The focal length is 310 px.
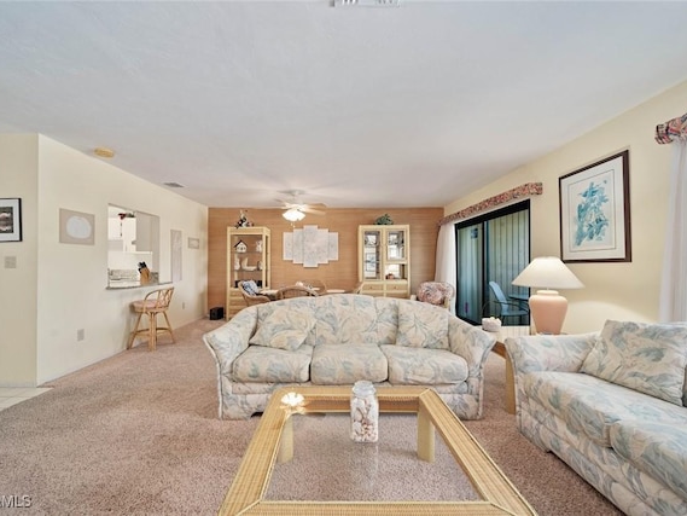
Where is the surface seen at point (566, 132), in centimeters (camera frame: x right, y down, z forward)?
(197, -111, 279)

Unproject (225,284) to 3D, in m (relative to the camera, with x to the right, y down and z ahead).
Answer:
(-2.49, 0.56, 6.36)

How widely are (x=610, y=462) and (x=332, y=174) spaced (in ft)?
11.7

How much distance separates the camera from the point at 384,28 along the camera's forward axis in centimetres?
154

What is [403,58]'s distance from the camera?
176 cm

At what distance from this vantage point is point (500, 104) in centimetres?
229

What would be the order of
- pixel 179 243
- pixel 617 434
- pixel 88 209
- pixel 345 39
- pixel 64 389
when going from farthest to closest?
pixel 179 243 → pixel 88 209 → pixel 64 389 → pixel 345 39 → pixel 617 434

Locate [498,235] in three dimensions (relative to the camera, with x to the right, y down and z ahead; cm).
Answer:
(233, -34, 474)

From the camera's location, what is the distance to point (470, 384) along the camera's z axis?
87.4 inches

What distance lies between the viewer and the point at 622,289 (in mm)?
2485

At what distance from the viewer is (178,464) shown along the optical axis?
5.58 feet

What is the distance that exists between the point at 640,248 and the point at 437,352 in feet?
5.48

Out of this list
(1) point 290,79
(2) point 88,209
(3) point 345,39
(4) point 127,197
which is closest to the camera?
(3) point 345,39

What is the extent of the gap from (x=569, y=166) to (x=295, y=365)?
3101 millimetres

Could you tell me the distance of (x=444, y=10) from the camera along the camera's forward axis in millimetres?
1436

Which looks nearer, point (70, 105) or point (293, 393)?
point (293, 393)

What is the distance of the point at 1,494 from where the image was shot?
1.47m

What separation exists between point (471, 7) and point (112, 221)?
5.46m

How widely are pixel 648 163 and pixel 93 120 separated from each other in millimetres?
4265

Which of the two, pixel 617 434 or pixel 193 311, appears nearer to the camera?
pixel 617 434

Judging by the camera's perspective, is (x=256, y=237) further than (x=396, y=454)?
Yes

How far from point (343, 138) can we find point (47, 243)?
3.02 meters

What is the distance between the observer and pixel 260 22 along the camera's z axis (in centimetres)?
148
